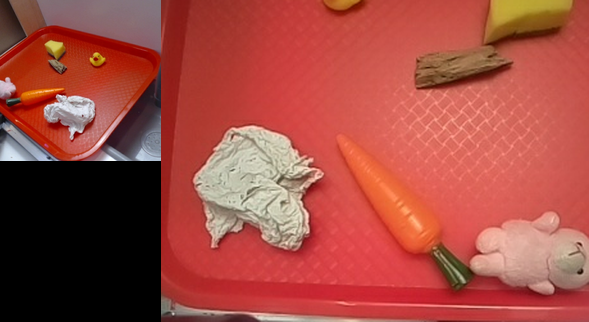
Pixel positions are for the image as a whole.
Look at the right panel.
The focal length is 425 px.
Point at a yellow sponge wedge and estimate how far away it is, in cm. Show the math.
Pixel: (530, 7)
Endpoints: (490, 5), (567, 16)
Span in the image = √((567 − 490)² + (16 − 5)²) = 78 px
Actual span ≈ 5.4 cm
Depth = focal length × actual span / span in the image = 425 × 5.4 / 78 = 29.4 cm
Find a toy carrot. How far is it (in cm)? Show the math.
Pixel: (396, 202)
Endpoints: (347, 137), (460, 288)
Span in the image = √((460 − 347)² + (288 − 137)²) = 189 px
Actual span ≈ 12.2 cm
Depth = focal length × actual span / span in the image = 425 × 12.2 / 189 = 27.4 cm
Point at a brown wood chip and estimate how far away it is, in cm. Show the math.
Pixel: (458, 67)
Endpoints: (415, 73), (502, 56)
Span in the image = √((502 − 415)² + (73 − 56)²) = 89 px
Actual span ≈ 6.1 cm
Depth = focal length × actual span / span in the image = 425 × 6.1 / 89 = 29.1 cm
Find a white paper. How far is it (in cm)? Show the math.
Pixel: (258, 187)
Endpoints: (194, 185), (307, 189)
Span in the image = √((307 − 194)² + (189 − 185)²) = 113 px
Actual span ≈ 7.9 cm
Depth = focal length × actual span / span in the image = 425 × 7.9 / 113 = 29.7 cm
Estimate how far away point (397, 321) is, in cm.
28.1
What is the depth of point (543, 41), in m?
0.296
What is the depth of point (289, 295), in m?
0.273
